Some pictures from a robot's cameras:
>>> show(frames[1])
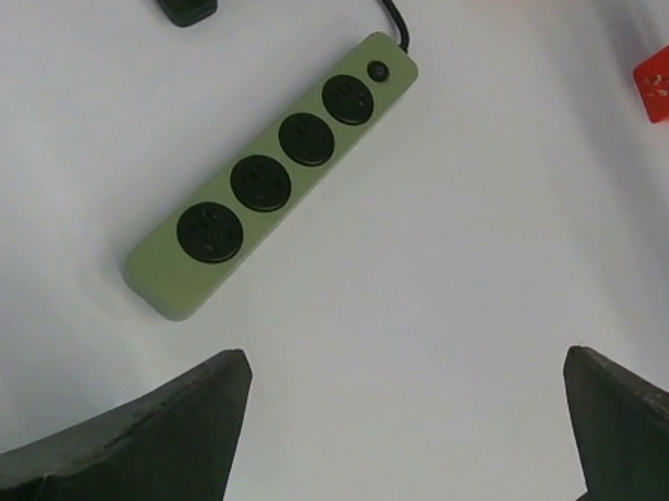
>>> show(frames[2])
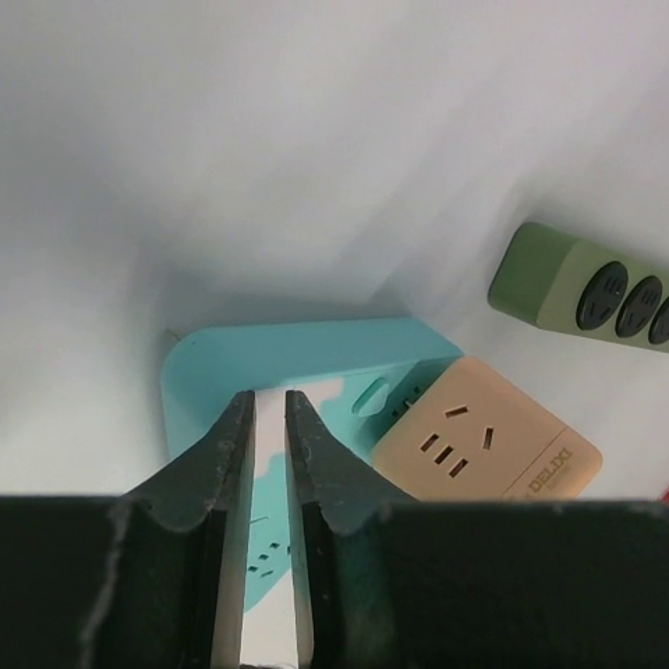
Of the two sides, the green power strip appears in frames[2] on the right.
